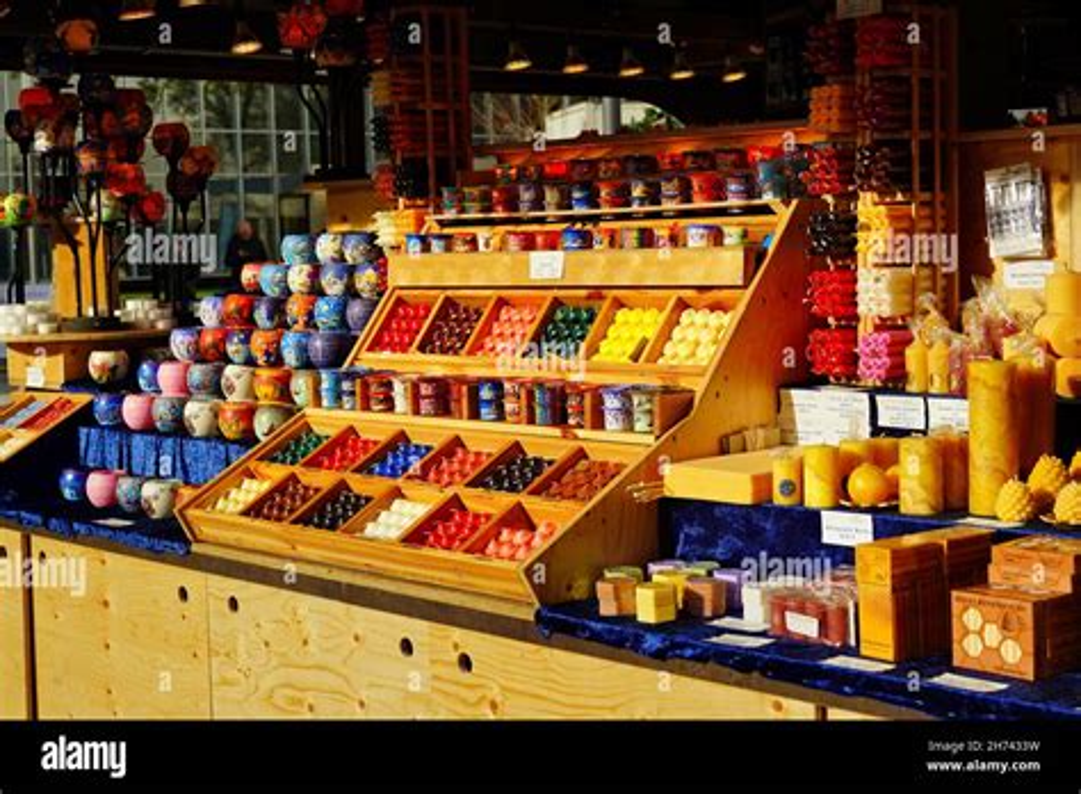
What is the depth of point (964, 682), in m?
3.611
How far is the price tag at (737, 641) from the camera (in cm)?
408.2
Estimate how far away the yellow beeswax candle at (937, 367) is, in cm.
472.3
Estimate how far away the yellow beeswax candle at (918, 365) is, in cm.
478.9
